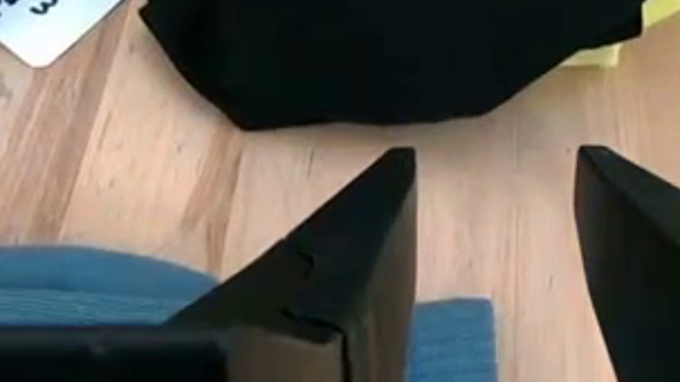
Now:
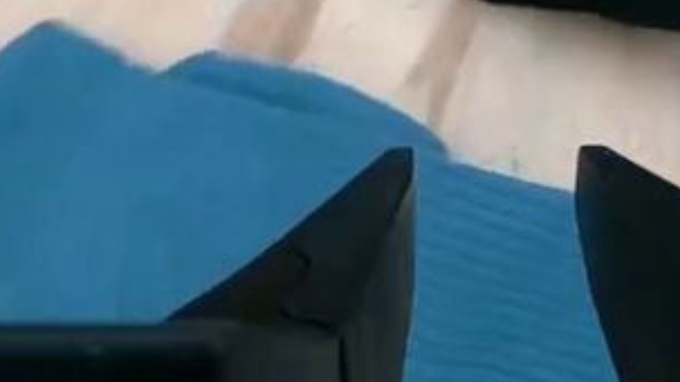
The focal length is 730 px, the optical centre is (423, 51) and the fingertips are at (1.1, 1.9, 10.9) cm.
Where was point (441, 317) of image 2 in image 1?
out of view
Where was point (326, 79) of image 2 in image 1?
[91, 248]
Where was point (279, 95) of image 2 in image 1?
[38, 278]
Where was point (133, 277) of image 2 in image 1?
out of view
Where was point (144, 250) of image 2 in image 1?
out of view
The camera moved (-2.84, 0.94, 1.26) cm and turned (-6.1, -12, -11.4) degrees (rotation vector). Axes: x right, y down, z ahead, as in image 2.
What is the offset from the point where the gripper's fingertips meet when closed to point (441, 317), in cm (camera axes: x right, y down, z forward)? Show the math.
Same point in image 1: out of view, so can't triangulate
Estimated depth ≈ 18.1 cm
Right of the camera = (x - centre x) * depth / focal length = (441 - 423) * 18.1 / 730 = 0.4 cm
Down from the camera = (y - centre y) * depth / focal length = (317 - 51) * 18.1 / 730 = 6.6 cm
From the fingertips = (right, down, depth) - fingertips = (0.4, 6.6, 18.1) - (1.1, 1.9, 10.9) = (-0.7, 4.7, 7.2) cm
Is that point where the fingertips would close? no
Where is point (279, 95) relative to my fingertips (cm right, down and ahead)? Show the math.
Same point in image 1: (38, 278)
Lens distortion: small
Corrected for the turn = (38, 278) rotated by (6.1, 12, 11.4) degrees = (196, 123)
Disparity in x = 196 - 279 = -83 px
Pixels from centre = 196 - 423 = -227 px
Depth = (focal length * move right - pixels from centre * move ahead) / disparity = (730 * (-2.84) - (-227) * 1.26) / (-83) = (-2073.2 - (-286.02)) / (-83) = -1787.18 / (-83) = 21.5 cm
Right of the camera = (x - centre x) * depth / focal length = (279 - 423) * 21.5 / 730 = -4.2 cm
Down from the camera = (y - centre y) * depth / focal length = (95 - 51) * 21.5 / 730 = 1.3 cm
From the fingertips = (right, down, depth) - fingertips = (-4.2, 1.3, 21.5) - (1.1, 1.9, 10.9) = (-5.3, -0.6, 10.6) cm
Is that point where the fingertips would close? no
